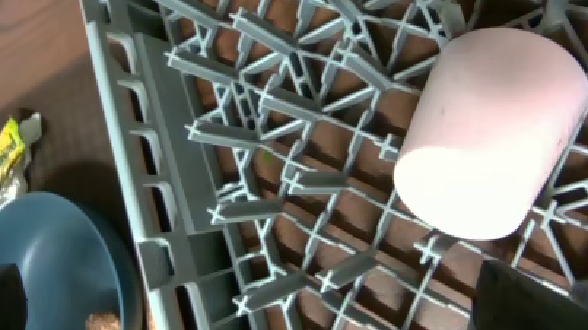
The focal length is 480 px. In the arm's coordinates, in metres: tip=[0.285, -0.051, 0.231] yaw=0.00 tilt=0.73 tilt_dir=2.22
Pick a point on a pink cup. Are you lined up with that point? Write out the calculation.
Pink cup: at (501, 108)
Where the gripper would land if it went straight down: (429, 231)
Gap right in the picture ≈ 0.043 m
Gap up in the picture ≈ 0.059 m
Picture right, in the arm's axes = (cos(yaw), sin(yaw)) = (cos(0.00), sin(0.00)) = (1.000, 0.000)
Picture up, in the arm's axes = (-sin(yaw), cos(yaw)) = (0.000, 1.000)
Move = gap right * picture right + gap up * picture up = 0.043 * (1.000, 0.000) + 0.059 * (0.000, 1.000) = (0.043, 0.059) m
New position = tip + move = (0.285, -0.051) + (0.043, 0.059) = (0.328, 0.008) m
Length of the move = sqrt(0.043^2 + 0.059^2) = 0.073 m
Lined up (within 0.02 m)? 0.073 >= 0.02, so no
